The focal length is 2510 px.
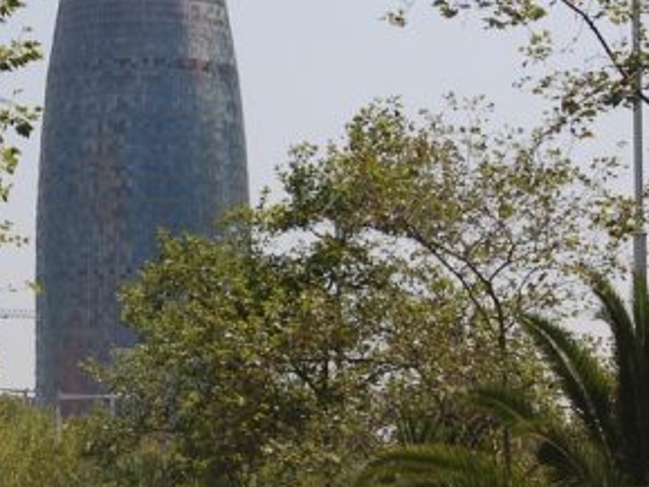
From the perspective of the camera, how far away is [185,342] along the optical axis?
135 ft

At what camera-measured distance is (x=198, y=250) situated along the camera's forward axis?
153 ft

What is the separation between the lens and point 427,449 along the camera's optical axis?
2152 cm

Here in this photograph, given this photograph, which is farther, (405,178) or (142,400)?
(142,400)

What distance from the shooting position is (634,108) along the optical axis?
2425cm

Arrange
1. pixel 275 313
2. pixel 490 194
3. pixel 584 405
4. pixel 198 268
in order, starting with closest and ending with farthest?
pixel 584 405 → pixel 490 194 → pixel 275 313 → pixel 198 268

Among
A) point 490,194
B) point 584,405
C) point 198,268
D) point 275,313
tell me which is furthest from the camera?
point 198,268

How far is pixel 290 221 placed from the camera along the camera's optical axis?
1639 inches

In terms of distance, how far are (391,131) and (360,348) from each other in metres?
2.98

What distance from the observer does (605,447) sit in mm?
21874

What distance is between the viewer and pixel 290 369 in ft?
121

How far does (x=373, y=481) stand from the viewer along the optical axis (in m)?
25.8

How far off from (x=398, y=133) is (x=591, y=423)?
1087 centimetres

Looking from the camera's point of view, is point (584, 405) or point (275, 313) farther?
point (275, 313)

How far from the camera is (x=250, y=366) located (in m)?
37.0

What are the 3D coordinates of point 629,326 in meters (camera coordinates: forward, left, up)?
(21.49, -2.59, -0.70)

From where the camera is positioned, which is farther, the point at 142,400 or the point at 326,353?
the point at 142,400

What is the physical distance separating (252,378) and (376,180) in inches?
271

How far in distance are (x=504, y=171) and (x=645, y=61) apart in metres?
8.15

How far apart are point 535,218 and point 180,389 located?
47.7 ft

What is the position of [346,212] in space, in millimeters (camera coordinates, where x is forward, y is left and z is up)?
(35570, -317, 445)

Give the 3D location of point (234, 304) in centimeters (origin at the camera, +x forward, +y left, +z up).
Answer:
(4290, 153, -104)

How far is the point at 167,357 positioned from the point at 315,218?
374 cm
